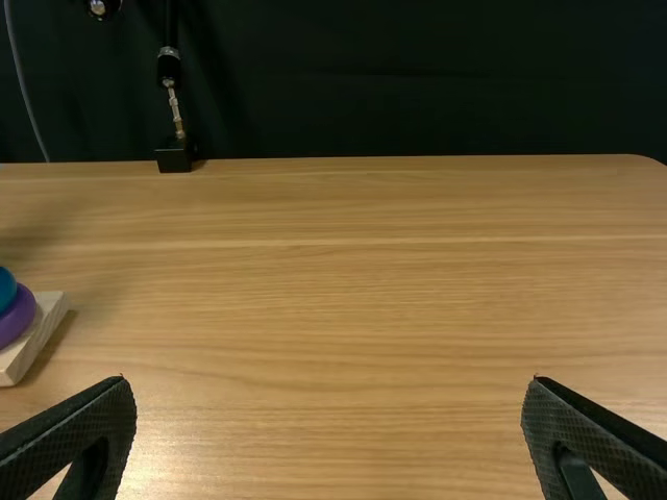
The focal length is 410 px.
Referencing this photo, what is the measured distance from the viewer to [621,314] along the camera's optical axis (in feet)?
1.06

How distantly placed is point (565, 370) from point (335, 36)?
0.55 meters

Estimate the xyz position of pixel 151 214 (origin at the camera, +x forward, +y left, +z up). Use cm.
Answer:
(47.9, 20.8, 4.5)

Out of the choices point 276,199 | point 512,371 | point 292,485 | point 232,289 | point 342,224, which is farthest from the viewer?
point 276,199

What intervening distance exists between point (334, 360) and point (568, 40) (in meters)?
0.61

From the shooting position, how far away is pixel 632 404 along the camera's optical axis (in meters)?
0.26

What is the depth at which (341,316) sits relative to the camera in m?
0.33

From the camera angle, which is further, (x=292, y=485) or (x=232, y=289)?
(x=232, y=289)

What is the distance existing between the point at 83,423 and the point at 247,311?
0.26 meters

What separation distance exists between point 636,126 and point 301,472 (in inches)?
29.58

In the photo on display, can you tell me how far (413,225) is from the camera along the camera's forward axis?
44.4cm

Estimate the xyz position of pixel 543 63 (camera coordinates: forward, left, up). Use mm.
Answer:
(613, -332, 290)

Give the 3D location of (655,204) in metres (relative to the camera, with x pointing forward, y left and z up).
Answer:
(0.473, -0.388, 0.056)

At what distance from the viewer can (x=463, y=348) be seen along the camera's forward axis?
299mm

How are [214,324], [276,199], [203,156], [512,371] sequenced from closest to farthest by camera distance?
[512,371]
[214,324]
[276,199]
[203,156]

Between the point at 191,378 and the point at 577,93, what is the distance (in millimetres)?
693

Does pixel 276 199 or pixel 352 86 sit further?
pixel 352 86

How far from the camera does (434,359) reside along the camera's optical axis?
11.42 inches

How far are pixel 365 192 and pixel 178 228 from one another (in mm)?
227

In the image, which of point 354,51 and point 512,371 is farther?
point 354,51

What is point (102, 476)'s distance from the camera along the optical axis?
83 millimetres

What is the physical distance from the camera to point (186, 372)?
0.29 m

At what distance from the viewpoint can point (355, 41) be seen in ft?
2.00
